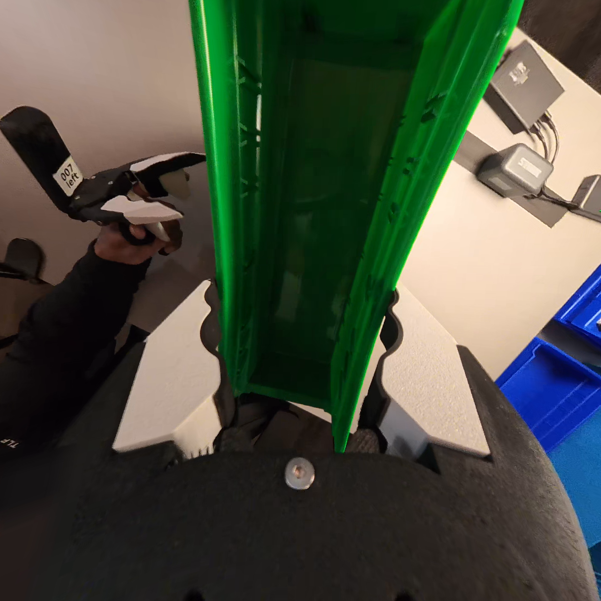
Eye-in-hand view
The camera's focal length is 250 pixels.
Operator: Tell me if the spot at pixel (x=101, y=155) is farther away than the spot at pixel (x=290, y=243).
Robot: Yes.
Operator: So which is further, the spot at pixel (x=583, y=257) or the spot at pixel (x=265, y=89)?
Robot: spot at pixel (x=583, y=257)
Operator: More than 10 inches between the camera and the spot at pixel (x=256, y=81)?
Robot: No.
